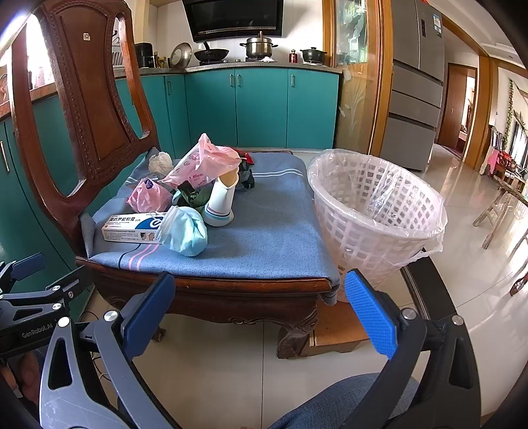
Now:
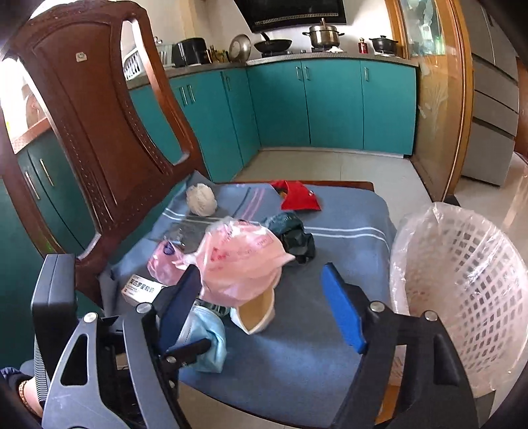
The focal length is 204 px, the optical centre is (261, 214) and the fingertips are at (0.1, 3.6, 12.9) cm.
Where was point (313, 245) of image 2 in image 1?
[252, 177]
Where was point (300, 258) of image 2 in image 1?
[245, 184]
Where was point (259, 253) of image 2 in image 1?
[225, 154]
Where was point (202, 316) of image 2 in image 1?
[183, 209]
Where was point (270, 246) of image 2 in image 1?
[232, 150]
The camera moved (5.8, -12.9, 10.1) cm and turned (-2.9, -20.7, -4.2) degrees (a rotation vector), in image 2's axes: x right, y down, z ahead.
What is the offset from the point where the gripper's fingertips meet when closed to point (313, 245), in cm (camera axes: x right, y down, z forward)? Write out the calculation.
Match in image 1: (252, 177)
Lens distortion: small
With the camera's turn undone = (252, 177) rotated by (2.9, 20.7, 4.2) degrees = (332, 166)
Disparity in y = 166 - 245 = -79 px
Pixels from centre = 166 - 214 = -48 px
Depth = (focal length * move down - pixels from centre * move ahead) / disparity = (204 * (-12.9) - (-48) * 10.1) / (-79) = (-2631.6 - (-484.8)) / (-79) = -2146.8 / (-79) = 27.2 cm
Right of the camera: about 7.1 cm
Down from the camera: about 4.3 cm
From the fingertips = (right, down, depth) - fingertips = (7.1, 4.3, 27.2) - (0.1, 3.6, 12.9) = (7.0, 0.7, 14.3) cm
Between the fingers? no
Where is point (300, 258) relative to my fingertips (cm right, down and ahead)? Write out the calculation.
Match in image 1: (245, 184)
Lens distortion: small
With the camera's turn undone = (245, 184) rotated by (2.9, 20.7, 4.2) degrees = (323, 173)
Disparity in y = 173 - 258 = -85 px
Pixels from centre = 173 - 214 = -41 px
Depth = (focal length * move down - pixels from centre * move ahead) / disparity = (204 * (-12.9) - (-41) * 10.1) / (-85) = (-2631.6 - (-414.1)) / (-85) = -2217.5 / (-85) = 26.1 cm
Right of the camera: about 5.2 cm
Down from the camera: about 5.8 cm
From the fingertips = (right, down, depth) - fingertips = (5.2, 5.8, 26.1) - (0.1, 3.6, 12.9) = (5.1, 2.2, 13.2) cm
Between the fingers? no
